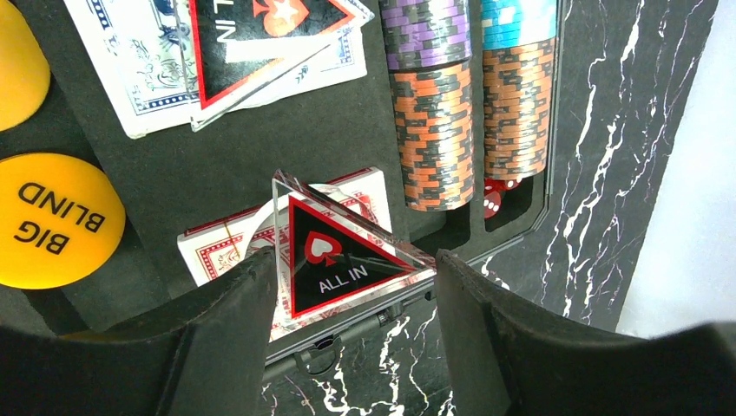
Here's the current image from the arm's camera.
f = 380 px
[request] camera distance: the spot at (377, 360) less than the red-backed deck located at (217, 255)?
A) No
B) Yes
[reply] A)
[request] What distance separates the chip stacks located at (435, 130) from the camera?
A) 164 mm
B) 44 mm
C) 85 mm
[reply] A)
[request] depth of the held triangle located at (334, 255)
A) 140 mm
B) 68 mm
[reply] A)
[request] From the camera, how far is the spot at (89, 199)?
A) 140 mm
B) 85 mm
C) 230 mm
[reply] A)
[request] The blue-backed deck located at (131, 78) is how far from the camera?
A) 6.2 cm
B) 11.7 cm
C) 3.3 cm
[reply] B)
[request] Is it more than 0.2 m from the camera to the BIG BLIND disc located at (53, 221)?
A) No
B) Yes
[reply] A)
